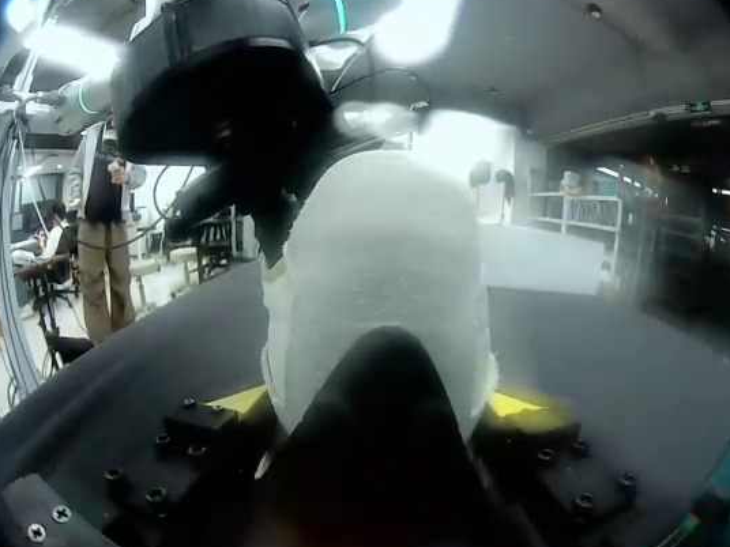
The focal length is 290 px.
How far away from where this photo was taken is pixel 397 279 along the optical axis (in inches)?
3.01

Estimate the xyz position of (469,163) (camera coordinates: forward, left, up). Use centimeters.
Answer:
(434.5, -171.9, 185.4)

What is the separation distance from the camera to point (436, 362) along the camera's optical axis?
0.250ft

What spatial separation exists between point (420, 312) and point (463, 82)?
4938 millimetres

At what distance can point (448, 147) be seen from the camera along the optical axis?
4.298 meters

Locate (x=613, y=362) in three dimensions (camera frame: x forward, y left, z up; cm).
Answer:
(17.8, -22.5, -7.8)

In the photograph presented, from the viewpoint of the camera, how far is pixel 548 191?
4084mm

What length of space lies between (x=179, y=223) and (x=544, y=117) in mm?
5320

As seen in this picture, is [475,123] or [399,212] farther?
[475,123]

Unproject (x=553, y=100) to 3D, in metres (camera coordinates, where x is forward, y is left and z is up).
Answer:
(3.098, -2.836, 2.724)

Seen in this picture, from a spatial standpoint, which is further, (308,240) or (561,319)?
(561,319)

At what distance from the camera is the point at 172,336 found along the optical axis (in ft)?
0.651

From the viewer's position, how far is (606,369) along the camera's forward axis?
0.168 metres

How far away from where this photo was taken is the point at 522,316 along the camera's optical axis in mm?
293

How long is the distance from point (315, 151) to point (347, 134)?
0.017 metres

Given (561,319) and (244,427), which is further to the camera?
(561,319)

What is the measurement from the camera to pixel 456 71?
336.1 cm

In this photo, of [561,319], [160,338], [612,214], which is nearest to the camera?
[160,338]

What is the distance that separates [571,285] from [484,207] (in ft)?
15.036

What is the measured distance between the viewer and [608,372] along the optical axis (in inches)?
6.44

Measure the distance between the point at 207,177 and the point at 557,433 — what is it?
0.553ft

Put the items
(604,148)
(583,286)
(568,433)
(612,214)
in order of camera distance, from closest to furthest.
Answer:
1. (568,433)
2. (583,286)
3. (612,214)
4. (604,148)

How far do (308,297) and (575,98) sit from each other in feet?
15.747
